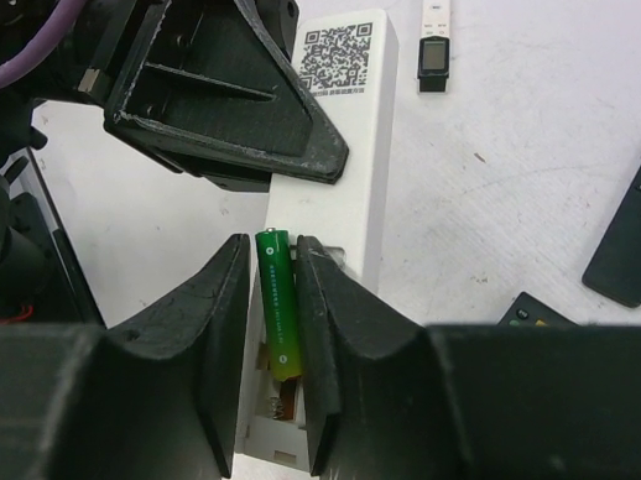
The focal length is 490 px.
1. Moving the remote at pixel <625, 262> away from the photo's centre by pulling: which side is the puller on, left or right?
right
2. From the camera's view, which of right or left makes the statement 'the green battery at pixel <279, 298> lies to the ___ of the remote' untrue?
right
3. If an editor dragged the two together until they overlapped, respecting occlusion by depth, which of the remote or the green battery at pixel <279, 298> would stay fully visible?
the green battery
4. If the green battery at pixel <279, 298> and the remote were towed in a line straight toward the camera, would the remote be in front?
no
